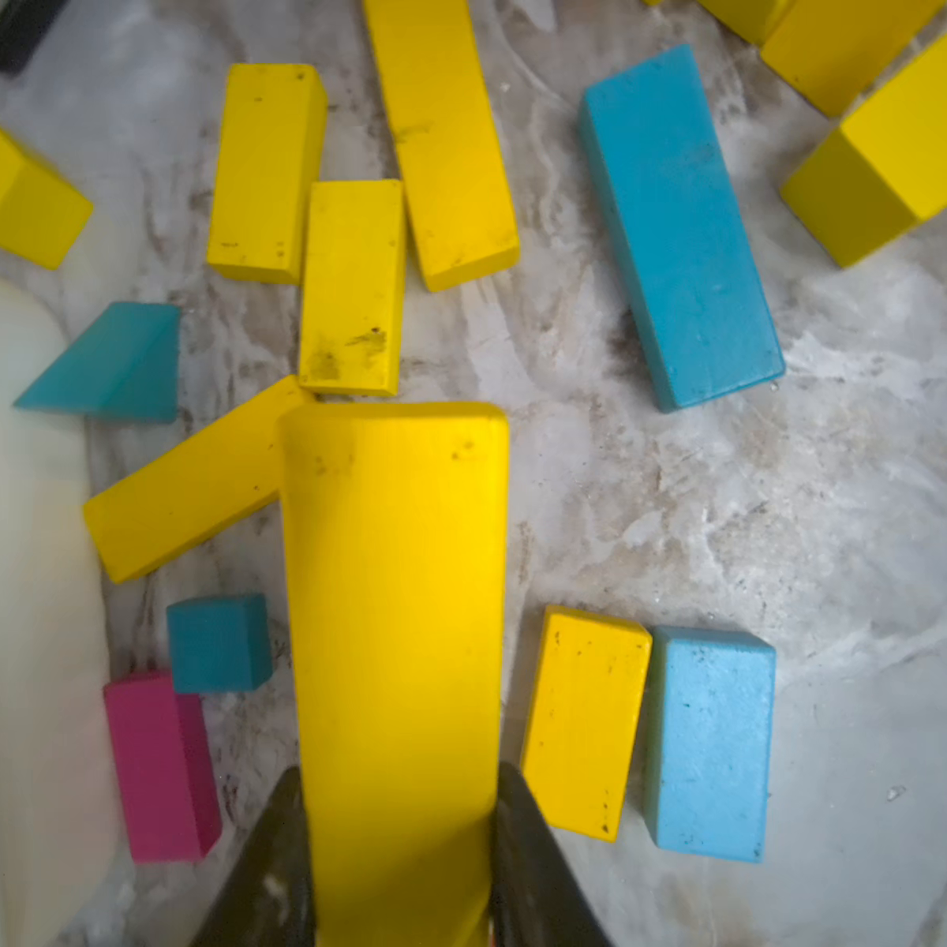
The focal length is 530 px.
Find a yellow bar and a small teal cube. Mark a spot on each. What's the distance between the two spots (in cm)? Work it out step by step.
Yellow bar: at (357, 222), depth ≈ 16.8 cm
Small teal cube: at (219, 629), depth ≈ 17.6 cm
Difference in the image plane ≈ 13.1 cm
Depth difference = 17.6 - 16.8 = 0.8 cm
Total distance = √(difference in the image plane² + depth difference²) = √(13.1² + 0.8²) = 13.1 cm
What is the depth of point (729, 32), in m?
0.16
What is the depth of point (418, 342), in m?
0.18
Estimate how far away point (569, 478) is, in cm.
17.0
